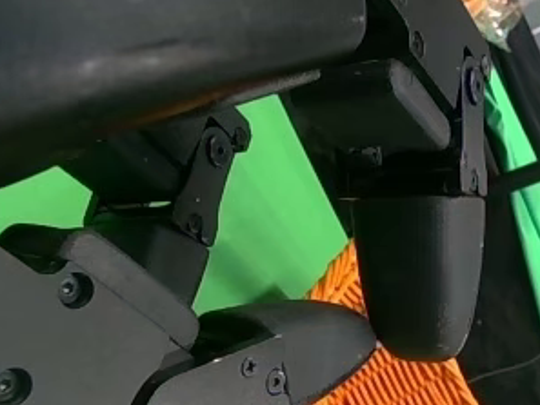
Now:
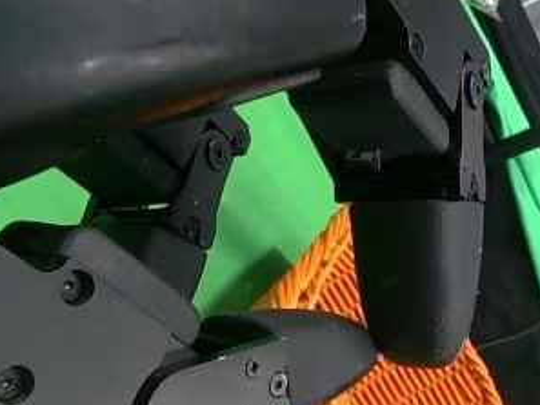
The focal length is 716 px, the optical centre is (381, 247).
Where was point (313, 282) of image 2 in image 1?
hidden
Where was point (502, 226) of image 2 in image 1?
[504, 256]
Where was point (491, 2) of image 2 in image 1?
[501, 34]
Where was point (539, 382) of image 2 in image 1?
out of view
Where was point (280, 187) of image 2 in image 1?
[283, 223]
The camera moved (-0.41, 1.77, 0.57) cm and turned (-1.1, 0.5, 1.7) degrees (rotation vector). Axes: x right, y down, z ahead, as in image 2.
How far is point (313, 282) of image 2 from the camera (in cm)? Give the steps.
In image 1: hidden, so can't triangulate
Estimated depth ~ 31.9 cm
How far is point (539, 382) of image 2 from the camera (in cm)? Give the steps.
In image 1: out of view, so can't triangulate
Estimated depth ~ 98.6 cm
